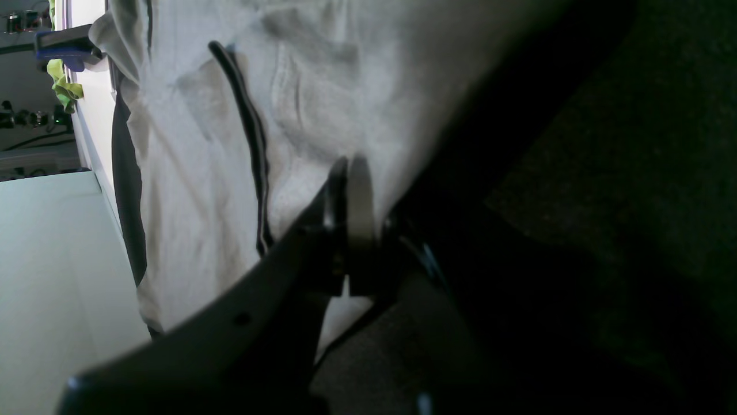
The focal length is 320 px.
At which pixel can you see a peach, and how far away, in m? No peach in view, so I can't say.
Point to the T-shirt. (189, 173)
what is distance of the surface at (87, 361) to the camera The depth is 0.640 m.
